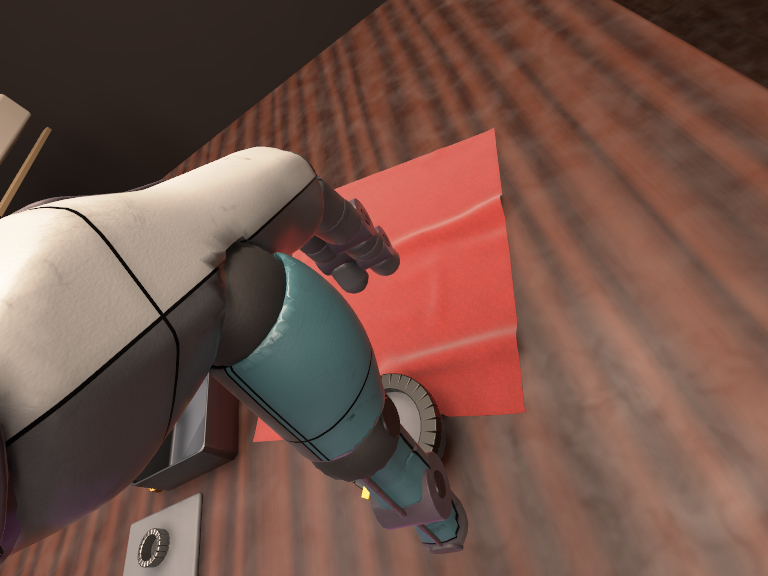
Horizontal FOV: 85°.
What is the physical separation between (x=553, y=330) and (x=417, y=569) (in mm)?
243

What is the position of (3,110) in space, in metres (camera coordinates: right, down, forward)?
(-1.330, -0.620, 1.462)

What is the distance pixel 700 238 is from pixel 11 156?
2.827 metres

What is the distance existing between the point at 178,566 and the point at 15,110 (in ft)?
5.827

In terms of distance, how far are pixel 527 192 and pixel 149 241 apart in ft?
1.550

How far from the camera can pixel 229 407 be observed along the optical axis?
547mm

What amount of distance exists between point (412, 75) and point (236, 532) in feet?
2.426

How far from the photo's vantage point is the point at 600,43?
0.542m

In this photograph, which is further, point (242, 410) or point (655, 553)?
point (242, 410)

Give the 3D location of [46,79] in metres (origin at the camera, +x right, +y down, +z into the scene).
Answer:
(-1.520, -0.939, 1.884)

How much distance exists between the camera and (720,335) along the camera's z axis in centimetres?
32.6

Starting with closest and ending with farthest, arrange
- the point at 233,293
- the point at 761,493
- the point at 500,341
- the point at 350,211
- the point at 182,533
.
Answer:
1. the point at 233,293
2. the point at 350,211
3. the point at 761,493
4. the point at 500,341
5. the point at 182,533

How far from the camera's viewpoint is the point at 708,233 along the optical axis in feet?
1.199

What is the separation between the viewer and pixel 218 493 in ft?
1.681

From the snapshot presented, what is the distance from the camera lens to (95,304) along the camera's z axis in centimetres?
6.7

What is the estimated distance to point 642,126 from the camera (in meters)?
0.451

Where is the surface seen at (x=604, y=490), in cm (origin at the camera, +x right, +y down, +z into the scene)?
(16.7, 15.3, 31.7)

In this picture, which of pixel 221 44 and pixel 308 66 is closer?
pixel 308 66

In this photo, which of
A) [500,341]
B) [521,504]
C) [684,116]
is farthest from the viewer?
[684,116]

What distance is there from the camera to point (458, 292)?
47.0 cm

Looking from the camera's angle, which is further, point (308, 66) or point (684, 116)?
point (308, 66)

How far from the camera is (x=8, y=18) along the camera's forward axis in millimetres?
1698

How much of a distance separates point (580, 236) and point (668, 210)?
7.8cm
